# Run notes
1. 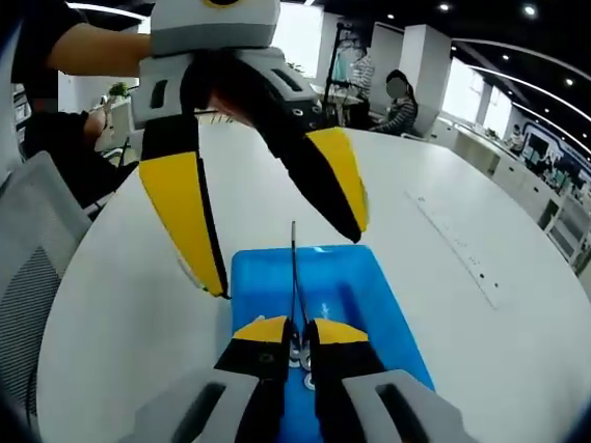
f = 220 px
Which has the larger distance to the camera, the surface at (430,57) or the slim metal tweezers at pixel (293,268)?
the surface at (430,57)
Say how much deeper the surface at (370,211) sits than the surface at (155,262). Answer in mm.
120 mm
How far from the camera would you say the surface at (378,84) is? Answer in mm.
3606 mm
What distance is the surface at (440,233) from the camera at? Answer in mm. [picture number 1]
305 mm
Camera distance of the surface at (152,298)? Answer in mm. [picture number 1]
177 mm
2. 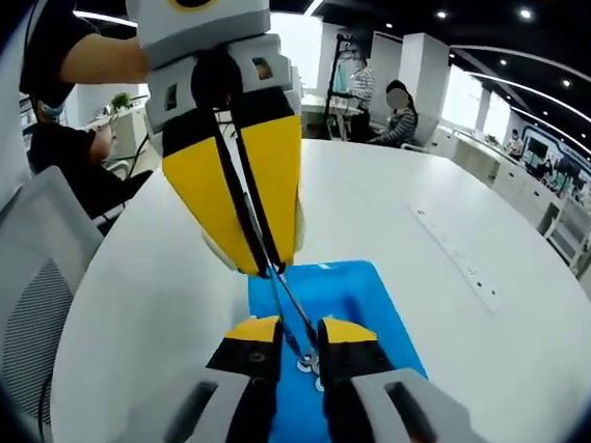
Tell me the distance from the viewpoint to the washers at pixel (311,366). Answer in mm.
162 mm
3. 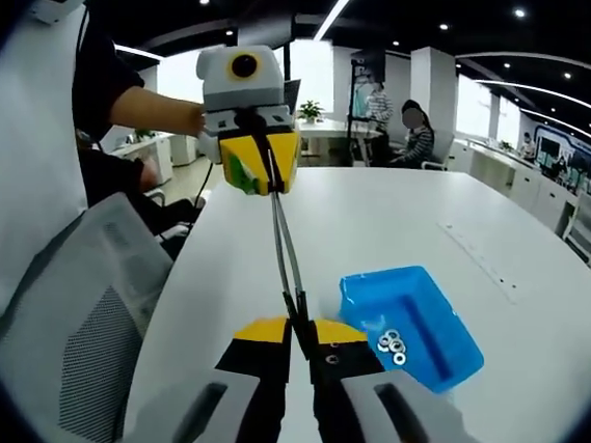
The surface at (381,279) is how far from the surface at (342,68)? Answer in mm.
4667 mm
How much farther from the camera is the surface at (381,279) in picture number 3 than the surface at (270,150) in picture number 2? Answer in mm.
189 mm
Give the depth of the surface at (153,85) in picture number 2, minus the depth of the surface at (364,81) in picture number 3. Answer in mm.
-1532 mm
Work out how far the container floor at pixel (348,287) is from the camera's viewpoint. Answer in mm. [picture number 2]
221 mm
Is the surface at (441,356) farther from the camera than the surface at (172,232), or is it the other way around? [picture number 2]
the surface at (172,232)
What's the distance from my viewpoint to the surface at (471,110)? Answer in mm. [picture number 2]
3647 mm
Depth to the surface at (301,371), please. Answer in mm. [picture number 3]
193 mm
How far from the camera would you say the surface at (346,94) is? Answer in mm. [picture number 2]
1583 mm
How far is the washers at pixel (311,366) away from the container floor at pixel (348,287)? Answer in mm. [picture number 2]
93 mm
